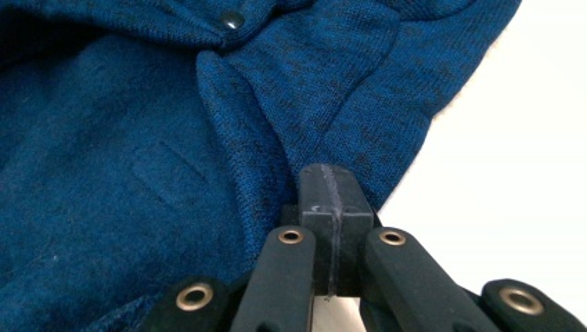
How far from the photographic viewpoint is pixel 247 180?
9.6cm

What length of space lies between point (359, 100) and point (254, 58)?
0.058m

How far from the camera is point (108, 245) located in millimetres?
93

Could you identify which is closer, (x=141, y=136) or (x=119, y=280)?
(x=119, y=280)

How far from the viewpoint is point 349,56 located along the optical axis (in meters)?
0.146

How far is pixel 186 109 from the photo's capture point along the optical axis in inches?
5.47

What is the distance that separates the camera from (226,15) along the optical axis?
6.28 inches

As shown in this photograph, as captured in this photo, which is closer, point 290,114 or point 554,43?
point 290,114

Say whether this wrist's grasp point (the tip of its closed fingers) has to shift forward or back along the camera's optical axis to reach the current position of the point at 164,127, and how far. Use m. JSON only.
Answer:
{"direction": "forward", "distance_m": 0.018}

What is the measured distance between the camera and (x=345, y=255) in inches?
3.00

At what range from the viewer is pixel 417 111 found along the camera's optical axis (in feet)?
0.413

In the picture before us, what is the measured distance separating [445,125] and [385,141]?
2.8 centimetres

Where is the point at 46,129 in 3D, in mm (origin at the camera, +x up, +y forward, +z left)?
(16, 131, 108)

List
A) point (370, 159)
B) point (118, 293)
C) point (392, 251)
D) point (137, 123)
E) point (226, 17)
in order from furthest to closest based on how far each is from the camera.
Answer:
1. point (226, 17)
2. point (137, 123)
3. point (370, 159)
4. point (118, 293)
5. point (392, 251)

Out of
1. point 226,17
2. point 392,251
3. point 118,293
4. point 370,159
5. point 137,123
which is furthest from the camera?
point 226,17

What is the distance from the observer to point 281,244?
68 mm

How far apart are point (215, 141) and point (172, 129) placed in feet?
0.079

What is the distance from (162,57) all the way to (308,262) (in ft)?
0.468

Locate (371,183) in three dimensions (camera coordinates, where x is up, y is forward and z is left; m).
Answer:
(-0.006, 0.105, -0.028)

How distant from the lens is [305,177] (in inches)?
3.66

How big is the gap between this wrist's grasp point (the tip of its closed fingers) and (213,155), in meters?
0.041

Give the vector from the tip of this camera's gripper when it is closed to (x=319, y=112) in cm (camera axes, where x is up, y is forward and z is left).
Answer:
(2.8, 0.8, -0.2)

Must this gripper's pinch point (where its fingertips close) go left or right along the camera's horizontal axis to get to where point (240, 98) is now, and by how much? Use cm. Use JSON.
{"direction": "left", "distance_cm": 3.1}

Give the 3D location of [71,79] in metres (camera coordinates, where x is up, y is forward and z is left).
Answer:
(0.045, 0.154, 0.114)

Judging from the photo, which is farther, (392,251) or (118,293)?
(118,293)

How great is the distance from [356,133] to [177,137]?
73 millimetres

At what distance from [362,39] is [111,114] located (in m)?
0.126
